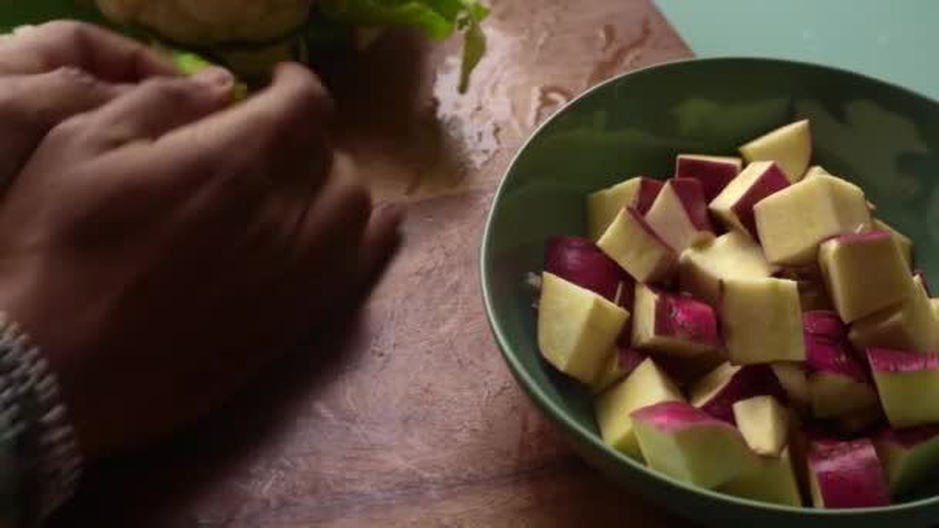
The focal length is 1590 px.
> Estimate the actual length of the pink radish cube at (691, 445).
~3.8 centimeters
